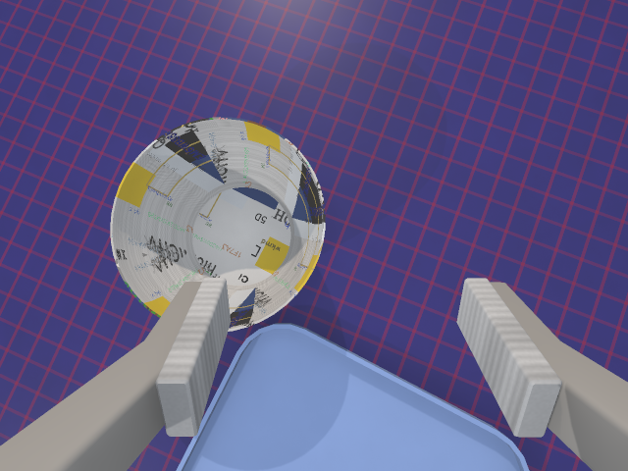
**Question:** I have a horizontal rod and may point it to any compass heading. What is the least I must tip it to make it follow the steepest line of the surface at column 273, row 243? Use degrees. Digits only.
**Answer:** 0

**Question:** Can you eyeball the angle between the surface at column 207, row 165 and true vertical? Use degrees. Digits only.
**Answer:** 27

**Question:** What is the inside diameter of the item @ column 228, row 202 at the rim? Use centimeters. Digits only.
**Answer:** 14.3

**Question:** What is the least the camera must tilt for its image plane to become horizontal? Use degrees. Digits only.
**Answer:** 9

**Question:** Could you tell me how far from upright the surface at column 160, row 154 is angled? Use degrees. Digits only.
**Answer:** 13

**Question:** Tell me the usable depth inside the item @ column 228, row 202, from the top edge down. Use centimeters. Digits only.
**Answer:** 7.1

